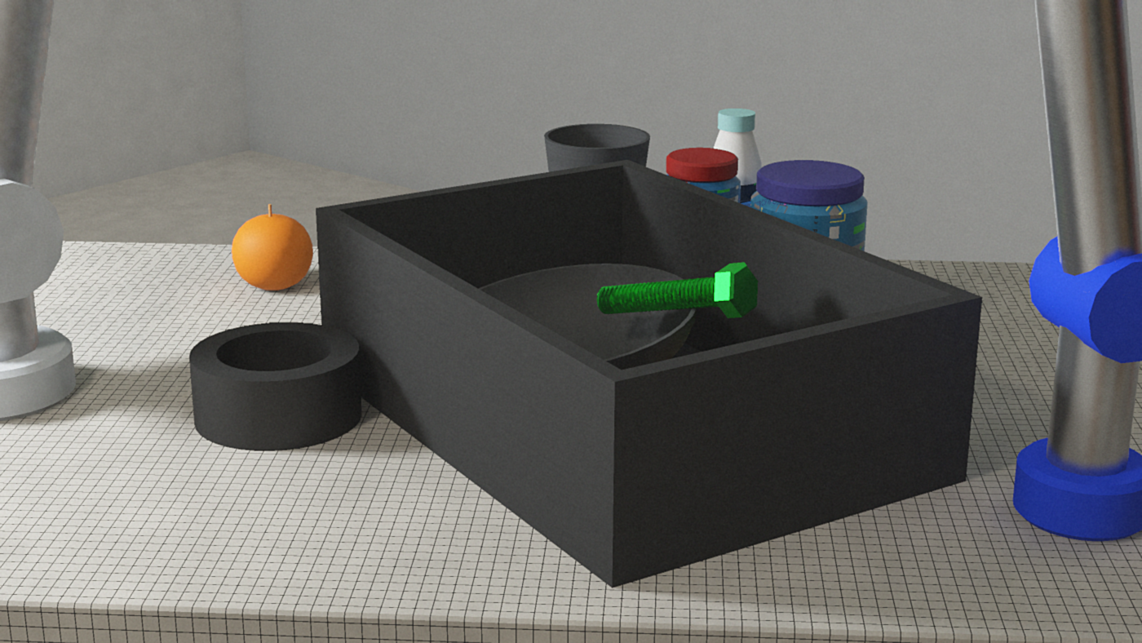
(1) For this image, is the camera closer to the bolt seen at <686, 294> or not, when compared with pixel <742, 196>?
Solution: yes
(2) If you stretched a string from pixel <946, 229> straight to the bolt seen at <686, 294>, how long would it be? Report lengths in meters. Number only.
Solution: 2.71
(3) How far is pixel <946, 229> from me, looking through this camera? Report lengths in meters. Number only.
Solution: 3.72
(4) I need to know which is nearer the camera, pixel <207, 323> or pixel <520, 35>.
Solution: pixel <207, 323>
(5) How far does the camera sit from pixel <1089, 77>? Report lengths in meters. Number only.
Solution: 0.89
